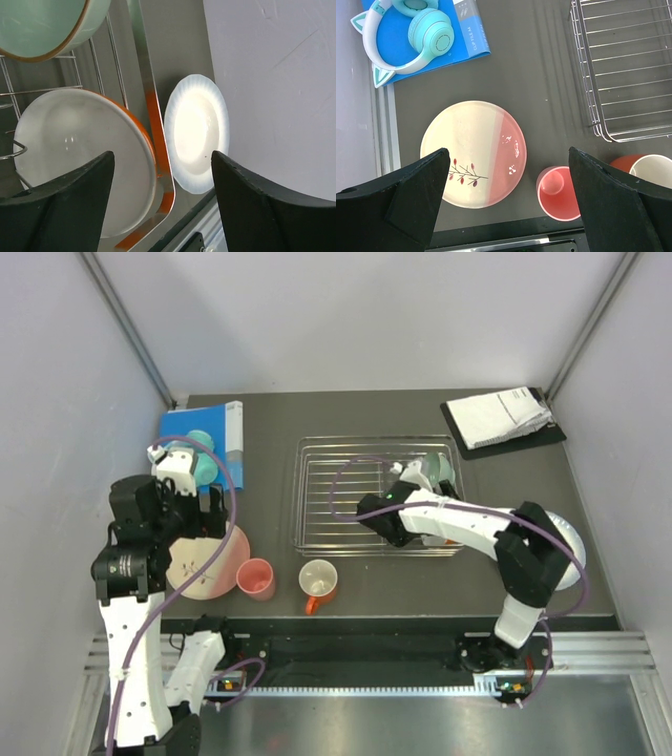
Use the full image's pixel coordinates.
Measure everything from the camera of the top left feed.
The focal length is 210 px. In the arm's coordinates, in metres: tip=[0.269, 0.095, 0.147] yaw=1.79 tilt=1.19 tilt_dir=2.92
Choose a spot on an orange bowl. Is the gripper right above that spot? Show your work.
Orange bowl: pixel (74, 141)
Going straight down, the gripper lands at: (81, 154)
Gap right in the image ≈ -0.032 m
Gap up in the image ≈ 0.011 m
Image right, in the arm's axes = (cos(yaw), sin(yaw)) = (cos(1.79), sin(1.79)) = (-0.217, 0.976)
Image up, in the arm's axes = (-sin(yaw), cos(yaw)) = (-0.976, -0.217)
Move = gap right * image right + gap up * image up = -0.032 * (-0.217, 0.976) + 0.011 * (-0.976, -0.217) = (-0.004, -0.034) m
Target = tip + move = (0.269, 0.095) + (-0.004, -0.034) = (0.265, 0.061) m
Length of the move = sqrt((-0.004)^2 + (-0.034)^2) = 0.034 m
Lined up (within 0.02 m)? 0.034 >= 0.02, so no
